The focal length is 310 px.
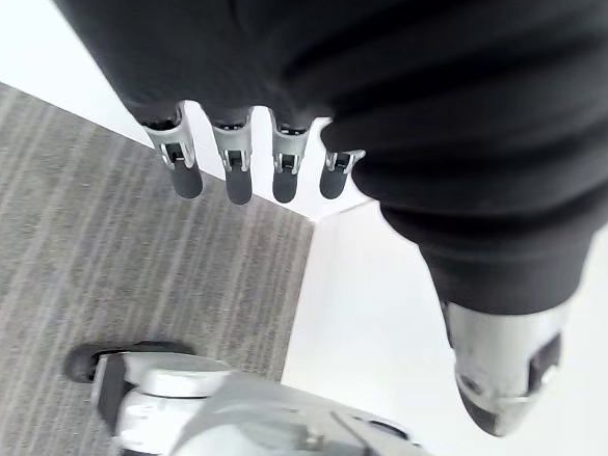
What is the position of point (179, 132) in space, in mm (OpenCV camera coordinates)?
(-50, -39, 130)

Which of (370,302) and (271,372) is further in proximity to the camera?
(271,372)

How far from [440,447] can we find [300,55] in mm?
423

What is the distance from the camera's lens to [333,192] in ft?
0.565

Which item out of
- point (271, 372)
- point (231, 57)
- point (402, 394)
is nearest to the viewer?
point (231, 57)

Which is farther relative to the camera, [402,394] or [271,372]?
[271,372]

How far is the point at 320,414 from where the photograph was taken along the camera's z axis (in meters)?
0.115

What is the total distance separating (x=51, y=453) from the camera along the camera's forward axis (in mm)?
464

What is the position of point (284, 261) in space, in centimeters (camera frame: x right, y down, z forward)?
(-4.1, 7.1, 66.4)

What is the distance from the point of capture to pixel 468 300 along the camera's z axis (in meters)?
0.073

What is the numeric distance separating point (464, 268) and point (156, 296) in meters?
0.567

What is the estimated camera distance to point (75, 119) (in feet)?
1.724

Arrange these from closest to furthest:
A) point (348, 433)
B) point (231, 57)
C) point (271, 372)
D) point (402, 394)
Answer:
point (231, 57) < point (348, 433) < point (402, 394) < point (271, 372)

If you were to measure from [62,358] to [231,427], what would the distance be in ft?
1.720

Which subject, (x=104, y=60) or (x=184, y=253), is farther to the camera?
(x=184, y=253)

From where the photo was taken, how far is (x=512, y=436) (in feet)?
0.923

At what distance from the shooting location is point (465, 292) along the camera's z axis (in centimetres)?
7.2

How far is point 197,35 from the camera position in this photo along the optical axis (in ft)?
0.190

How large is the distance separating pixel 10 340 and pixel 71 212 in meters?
0.201

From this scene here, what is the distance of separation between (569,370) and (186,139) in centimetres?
34.4

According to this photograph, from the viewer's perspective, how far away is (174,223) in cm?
56.8

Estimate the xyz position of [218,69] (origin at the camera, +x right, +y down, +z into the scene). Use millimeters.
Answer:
(-17, -32, 65)

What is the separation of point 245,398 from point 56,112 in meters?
0.588
